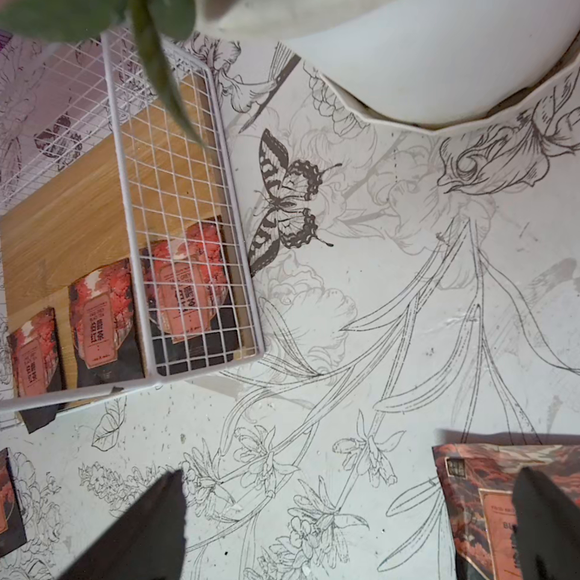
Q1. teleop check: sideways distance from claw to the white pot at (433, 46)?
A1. 1.0 in right

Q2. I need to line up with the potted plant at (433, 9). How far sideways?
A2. 0.9 in right

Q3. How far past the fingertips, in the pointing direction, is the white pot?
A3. approximately 3.1 in

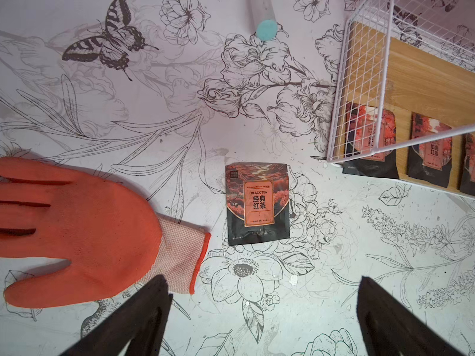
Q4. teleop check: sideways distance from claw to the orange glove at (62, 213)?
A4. 7.4 in left

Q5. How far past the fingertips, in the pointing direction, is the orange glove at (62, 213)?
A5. approximately 3.5 in

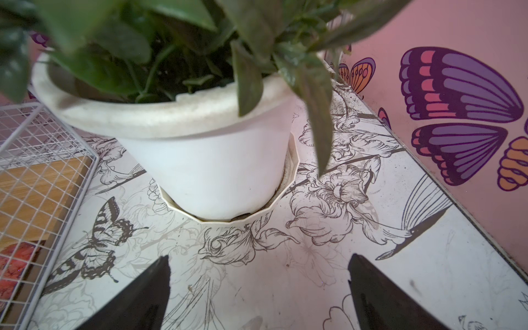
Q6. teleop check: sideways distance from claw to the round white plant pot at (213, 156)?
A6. 1.0 in left

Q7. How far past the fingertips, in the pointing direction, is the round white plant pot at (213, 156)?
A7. approximately 1.1 in

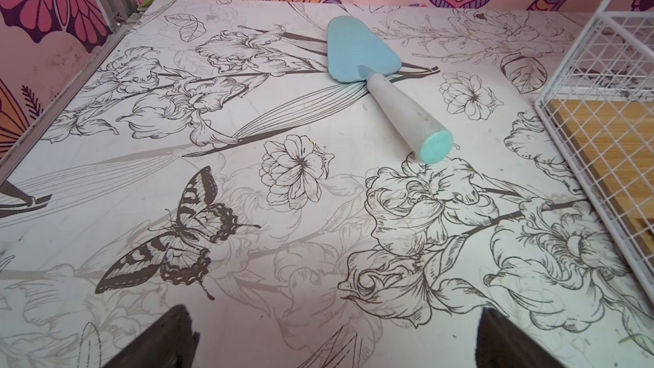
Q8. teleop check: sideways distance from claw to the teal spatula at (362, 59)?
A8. 1.0 in right

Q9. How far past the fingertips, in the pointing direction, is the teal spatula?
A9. approximately 9.1 in

